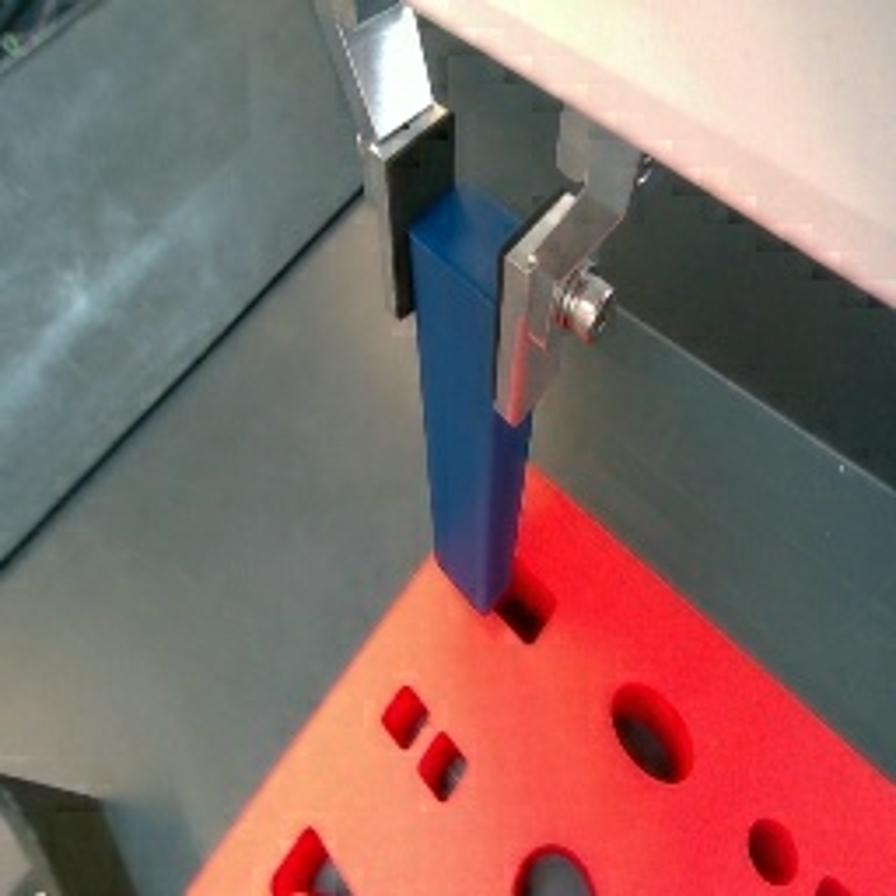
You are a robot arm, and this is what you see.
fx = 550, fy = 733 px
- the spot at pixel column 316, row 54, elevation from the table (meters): 0.066
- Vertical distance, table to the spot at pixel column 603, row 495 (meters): 0.000
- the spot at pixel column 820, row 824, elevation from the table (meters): 0.050
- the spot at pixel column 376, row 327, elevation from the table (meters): 0.000
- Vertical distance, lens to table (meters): 0.312
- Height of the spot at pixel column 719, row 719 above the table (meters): 0.049
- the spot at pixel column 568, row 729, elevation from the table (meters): 0.049
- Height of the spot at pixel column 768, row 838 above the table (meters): 0.037
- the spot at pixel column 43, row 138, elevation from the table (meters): 0.113
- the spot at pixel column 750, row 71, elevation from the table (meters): 0.272
